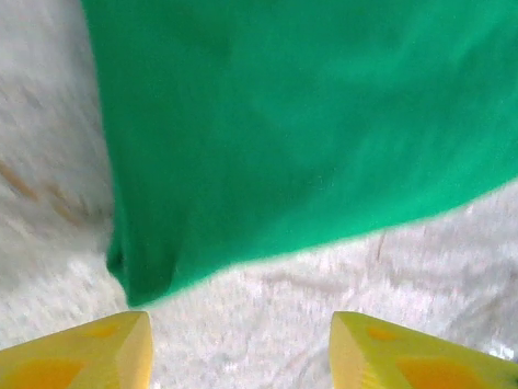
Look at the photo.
Prompt: For pointing straight at the green cloth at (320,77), is the needed shift up or down in the camera frame?
Response: Up.

Prompt: how far left or right do the fingers have to go to be in line with the green cloth
No need to be exact.
Response: 2 centimeters right.

